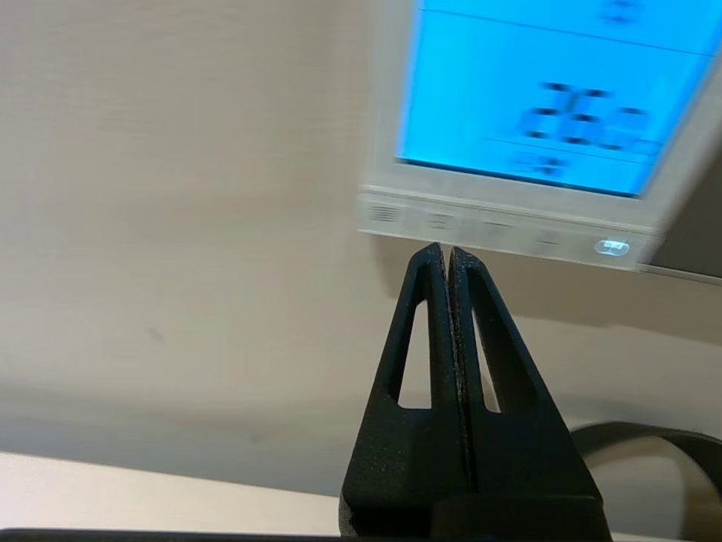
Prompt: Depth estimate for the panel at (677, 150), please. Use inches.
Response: 4.4 inches

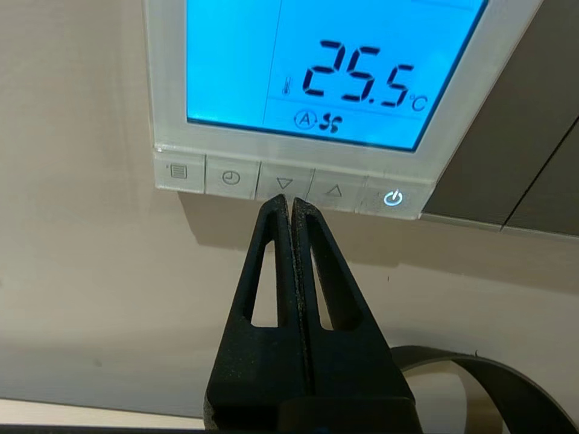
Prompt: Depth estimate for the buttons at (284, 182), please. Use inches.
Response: 4.7 inches

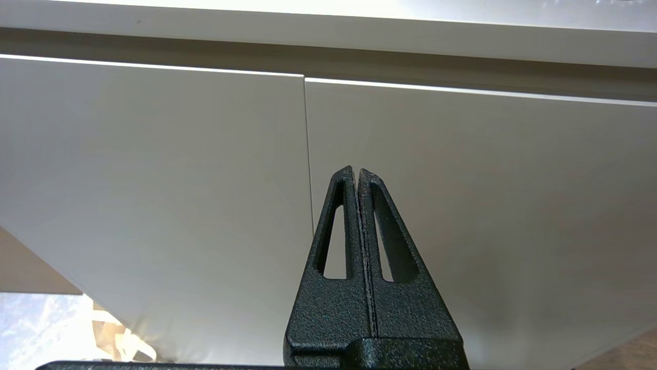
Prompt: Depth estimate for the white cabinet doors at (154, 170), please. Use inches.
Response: 14.2 inches

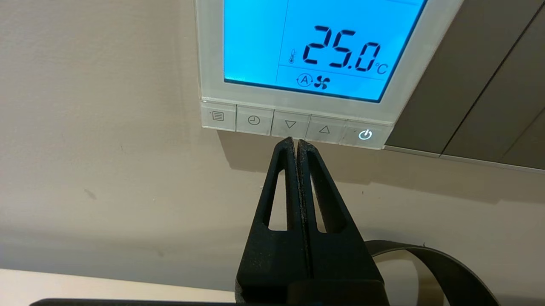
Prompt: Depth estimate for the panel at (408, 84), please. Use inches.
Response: 4.2 inches

